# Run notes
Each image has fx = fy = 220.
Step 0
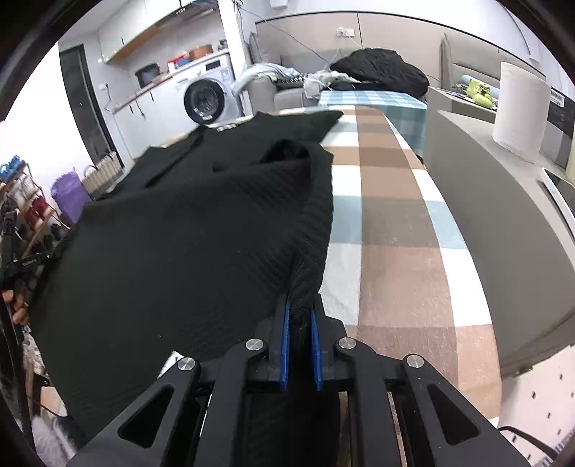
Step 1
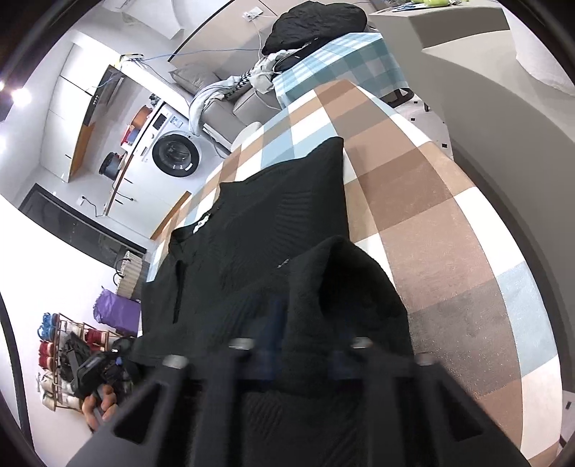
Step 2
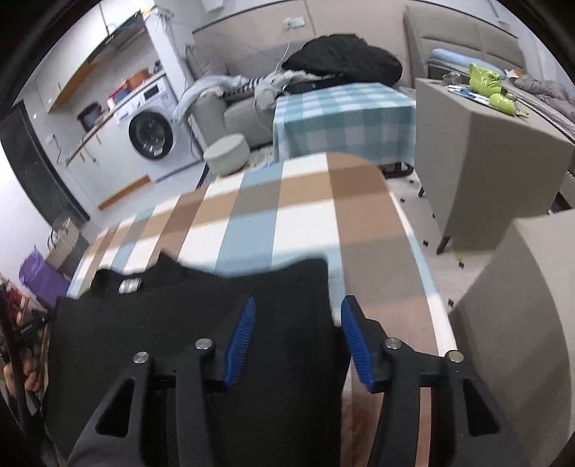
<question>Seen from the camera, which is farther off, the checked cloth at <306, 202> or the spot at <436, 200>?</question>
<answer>spot at <436, 200></answer>
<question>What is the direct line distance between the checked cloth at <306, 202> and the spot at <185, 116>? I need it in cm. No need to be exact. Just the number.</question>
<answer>166</answer>
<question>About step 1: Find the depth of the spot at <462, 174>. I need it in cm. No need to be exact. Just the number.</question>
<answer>13</answer>
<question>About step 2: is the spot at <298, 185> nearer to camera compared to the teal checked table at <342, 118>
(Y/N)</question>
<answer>Y</answer>
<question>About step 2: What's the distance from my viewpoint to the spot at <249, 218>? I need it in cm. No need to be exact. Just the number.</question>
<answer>27</answer>
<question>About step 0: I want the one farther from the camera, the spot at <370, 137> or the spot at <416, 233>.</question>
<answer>spot at <370, 137></answer>
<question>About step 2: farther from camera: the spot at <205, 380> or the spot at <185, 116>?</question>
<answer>spot at <185, 116></answer>
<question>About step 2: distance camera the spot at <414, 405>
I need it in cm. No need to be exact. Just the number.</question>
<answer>5</answer>
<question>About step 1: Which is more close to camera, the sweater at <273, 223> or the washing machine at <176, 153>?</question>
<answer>sweater</answer>
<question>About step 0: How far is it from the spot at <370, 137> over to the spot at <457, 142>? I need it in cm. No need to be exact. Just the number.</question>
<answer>15</answer>
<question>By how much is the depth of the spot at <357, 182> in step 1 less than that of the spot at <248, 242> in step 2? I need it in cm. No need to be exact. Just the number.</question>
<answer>4</answer>
